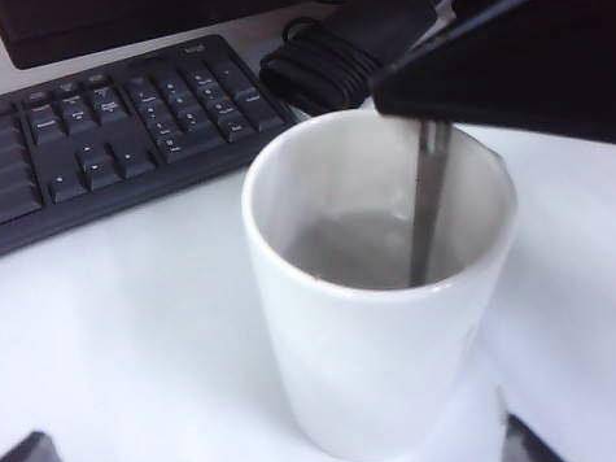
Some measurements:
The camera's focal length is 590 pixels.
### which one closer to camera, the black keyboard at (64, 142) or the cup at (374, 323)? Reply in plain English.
For the black keyboard at (64, 142) versus the cup at (374, 323), closer to the camera is the cup.

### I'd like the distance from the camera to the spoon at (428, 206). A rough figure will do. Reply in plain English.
The distance from the camera to the spoon at (428, 206) is 20 cm.

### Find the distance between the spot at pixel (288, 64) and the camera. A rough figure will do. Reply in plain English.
The camera is separated from the spot at pixel (288, 64) by 39 cm.

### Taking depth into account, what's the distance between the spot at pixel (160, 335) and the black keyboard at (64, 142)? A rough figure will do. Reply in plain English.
As the crow flies, the spot at pixel (160, 335) to the black keyboard at (64, 142) is 14 cm.

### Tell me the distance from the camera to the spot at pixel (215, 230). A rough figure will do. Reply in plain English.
Measured from the camera, the spot at pixel (215, 230) is 33 cm away.

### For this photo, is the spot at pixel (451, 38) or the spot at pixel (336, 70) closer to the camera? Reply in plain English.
In the comparison between the spot at pixel (451, 38) and the spot at pixel (336, 70), the closer to the camera is the spot at pixel (451, 38).

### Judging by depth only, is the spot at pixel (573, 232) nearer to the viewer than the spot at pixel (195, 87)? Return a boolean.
True

